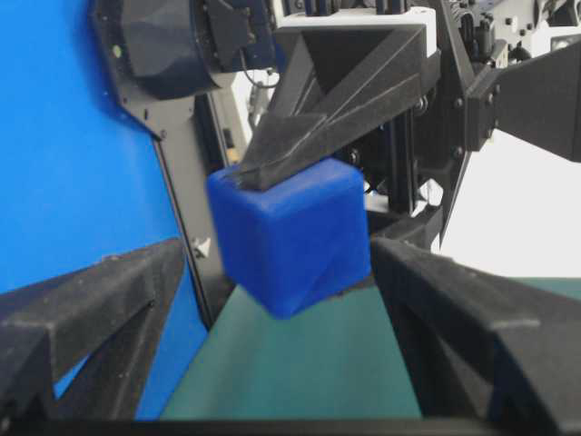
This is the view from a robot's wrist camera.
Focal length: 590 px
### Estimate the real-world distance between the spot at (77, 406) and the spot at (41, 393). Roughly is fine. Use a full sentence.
Between the spot at (77, 406) and the spot at (41, 393), the distance is 4 cm.

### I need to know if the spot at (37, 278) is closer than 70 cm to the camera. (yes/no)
yes

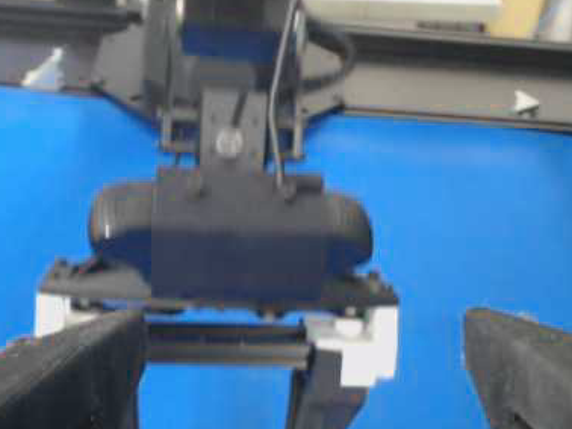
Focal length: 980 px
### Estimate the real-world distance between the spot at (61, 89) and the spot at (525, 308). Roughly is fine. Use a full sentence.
Between the spot at (61, 89) and the spot at (525, 308), the distance is 40 cm.

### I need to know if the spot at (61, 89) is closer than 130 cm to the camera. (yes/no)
yes

